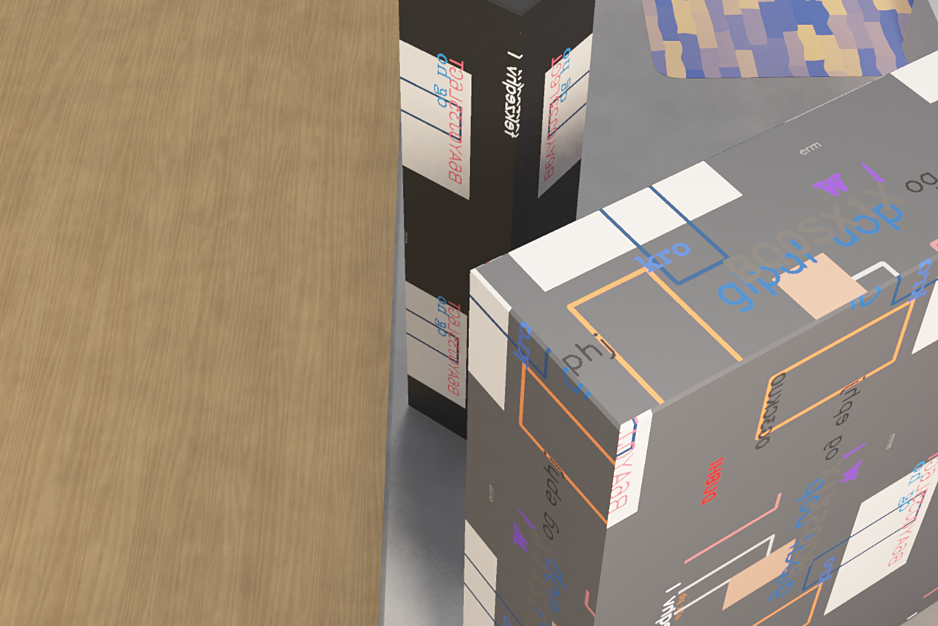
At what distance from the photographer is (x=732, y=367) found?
0.343 metres

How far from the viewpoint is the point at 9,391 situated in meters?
1.829

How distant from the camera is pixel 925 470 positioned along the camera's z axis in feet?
1.494

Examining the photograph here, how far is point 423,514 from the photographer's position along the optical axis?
0.570 metres

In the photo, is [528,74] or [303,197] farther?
[303,197]

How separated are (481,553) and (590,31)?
0.162 m

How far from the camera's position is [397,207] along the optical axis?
2.239ft

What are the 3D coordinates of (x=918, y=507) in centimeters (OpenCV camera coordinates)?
(13.6, 5.9, 47.3)

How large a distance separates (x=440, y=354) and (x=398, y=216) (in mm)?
126

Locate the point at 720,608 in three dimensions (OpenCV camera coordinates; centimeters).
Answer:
(7.0, 8.2, 43.1)

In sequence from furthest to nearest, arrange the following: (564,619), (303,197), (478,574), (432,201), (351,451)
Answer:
(303,197)
(351,451)
(432,201)
(478,574)
(564,619)

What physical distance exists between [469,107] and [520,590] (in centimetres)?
14.8

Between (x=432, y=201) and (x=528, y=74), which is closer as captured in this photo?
(x=528, y=74)

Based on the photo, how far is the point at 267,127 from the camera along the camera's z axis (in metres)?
2.156

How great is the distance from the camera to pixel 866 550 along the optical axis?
1.542 ft

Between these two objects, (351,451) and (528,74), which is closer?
(528,74)

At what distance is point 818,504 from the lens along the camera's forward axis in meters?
0.424

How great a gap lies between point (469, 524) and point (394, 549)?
12.9cm

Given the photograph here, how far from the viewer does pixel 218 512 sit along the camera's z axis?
171.6cm

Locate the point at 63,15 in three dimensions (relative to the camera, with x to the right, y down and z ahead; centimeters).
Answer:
(-60.4, -44.4, 232.3)

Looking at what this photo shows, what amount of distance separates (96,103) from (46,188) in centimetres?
17.8

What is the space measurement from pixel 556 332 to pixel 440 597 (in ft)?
0.724

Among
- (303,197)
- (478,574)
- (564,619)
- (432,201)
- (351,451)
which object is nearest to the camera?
(564,619)
